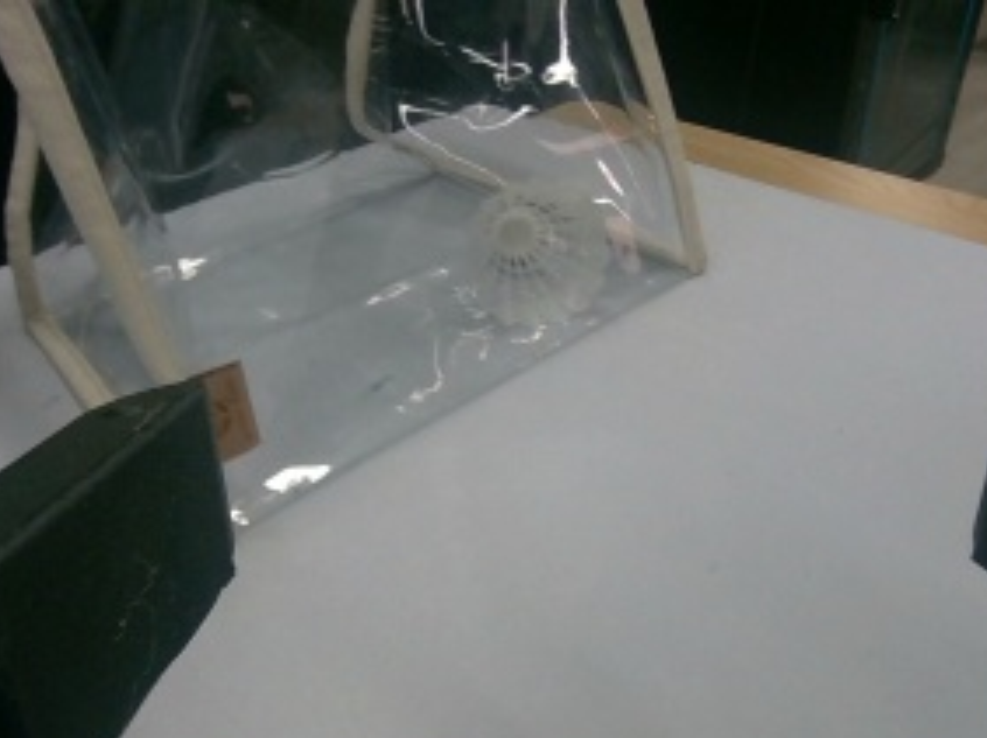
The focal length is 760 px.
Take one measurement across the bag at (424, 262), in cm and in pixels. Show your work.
Physical span ~ 31.4 cm
Edges: (12, 262), (701, 262)
Apparent span = 701 - 12 = 689 px
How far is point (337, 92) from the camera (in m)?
0.412
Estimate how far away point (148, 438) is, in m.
0.072
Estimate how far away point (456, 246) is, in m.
0.399
